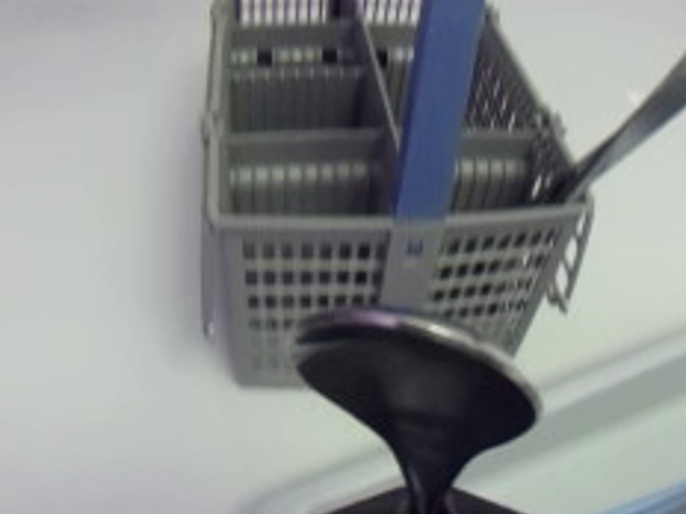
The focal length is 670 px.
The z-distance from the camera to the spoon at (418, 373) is 9.7 cm.
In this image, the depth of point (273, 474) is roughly 29.6 cm.
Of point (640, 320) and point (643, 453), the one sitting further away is point (640, 320).
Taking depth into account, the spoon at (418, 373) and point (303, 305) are 18.4 cm apart.
